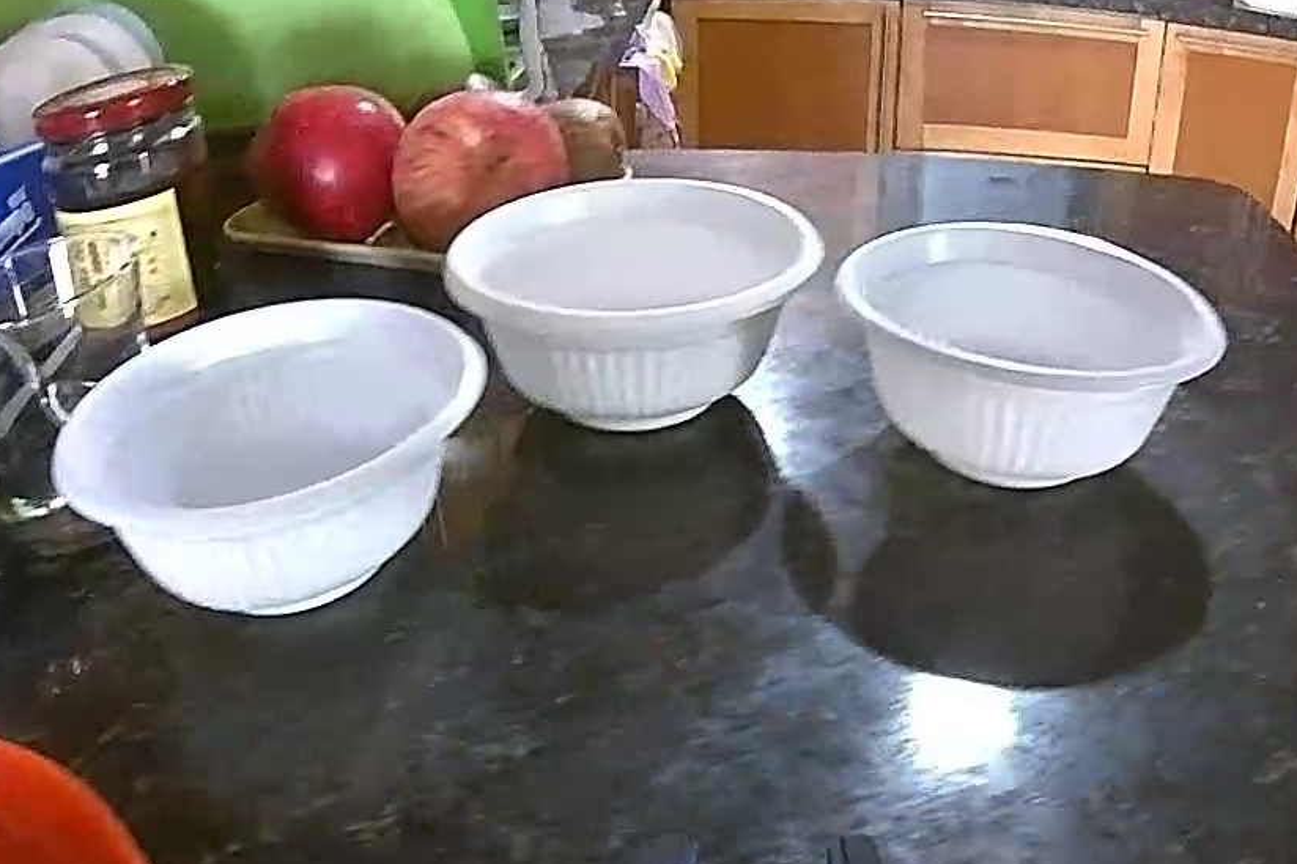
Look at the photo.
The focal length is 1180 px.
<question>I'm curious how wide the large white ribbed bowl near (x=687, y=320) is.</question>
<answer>I'd estimate 4.2 inches.</answer>
